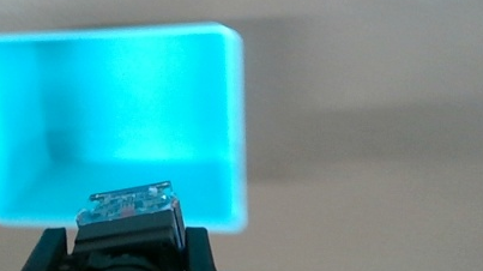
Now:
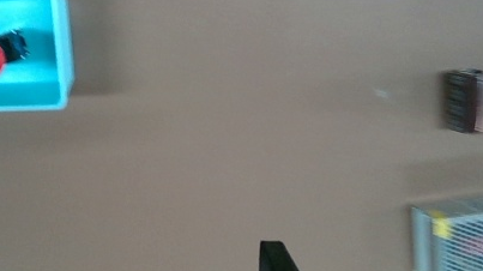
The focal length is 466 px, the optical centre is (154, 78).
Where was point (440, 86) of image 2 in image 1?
out of view
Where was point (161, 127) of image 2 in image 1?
[370, 239]
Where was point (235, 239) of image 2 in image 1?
out of view
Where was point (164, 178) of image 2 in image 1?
out of view
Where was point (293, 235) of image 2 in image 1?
out of view
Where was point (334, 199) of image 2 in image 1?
out of view
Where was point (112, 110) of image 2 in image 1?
[290, 209]
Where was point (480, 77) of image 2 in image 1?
out of view
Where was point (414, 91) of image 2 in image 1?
out of view
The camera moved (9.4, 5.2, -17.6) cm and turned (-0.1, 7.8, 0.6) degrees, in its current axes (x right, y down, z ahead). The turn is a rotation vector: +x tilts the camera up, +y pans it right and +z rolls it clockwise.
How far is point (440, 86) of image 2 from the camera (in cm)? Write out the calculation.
Same point in image 1: out of view, so can't triangulate
Depth by eye ~ 47.9 cm
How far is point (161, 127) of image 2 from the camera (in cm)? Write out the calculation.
Same point in image 1: (370, 239)
Lens distortion: small
Corrected for the turn = (370, 239) rotated by (0.1, -7.8, -0.6) degrees = (299, 228)
Shift in x = 299 - 161 = 138 px
Pixels from centre = 299 - 154 = 145 px
Depth = (focal length * move right - pixels from centre * move ahead) / shift = (466 * 9.4 - 145 * (-17.6)) / 138 = (4380.4 - (-2552)) / 138 = 6932.4 / 138 = 50.2 cm
